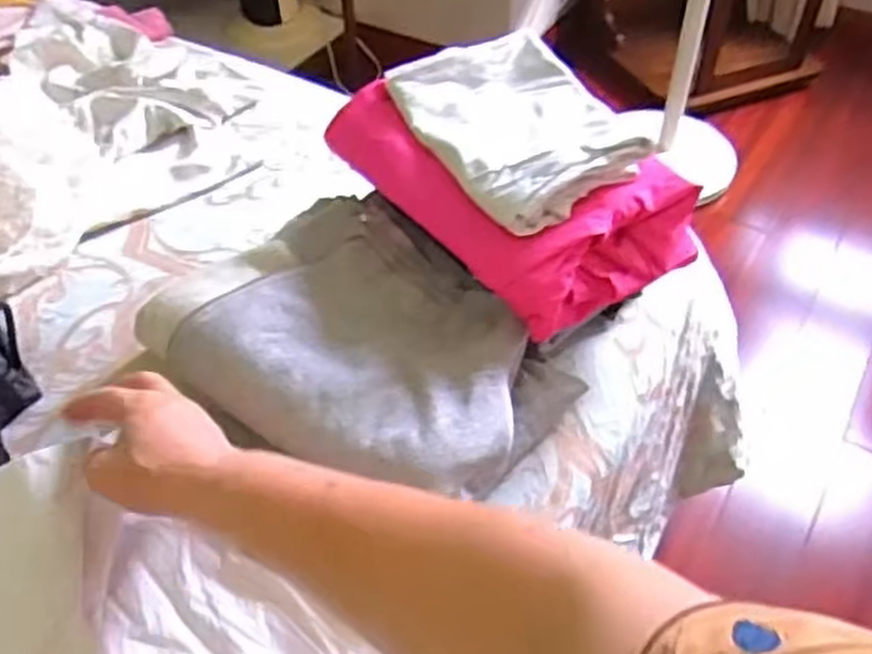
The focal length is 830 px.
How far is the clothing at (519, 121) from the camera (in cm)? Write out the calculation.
Edges: (403, 64), (569, 217)
Real size: about 18.1 cm
Apparent size = sqrt((569 - 403)^2 + (217 - 64)^2) = 226 px
Depth = focal length * real size / apparent size = 830 * 18.1 / 226 = 66.5 cm
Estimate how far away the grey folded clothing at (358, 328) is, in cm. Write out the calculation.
Edges: (218, 262), (489, 493)
Real size: about 27.6 cm
Apparent size = sqrt((489 - 218)^2 + (493 - 262)^2) = 356 px
Depth = focal length * real size / apparent size = 830 * 27.6 / 356 = 64.3 cm
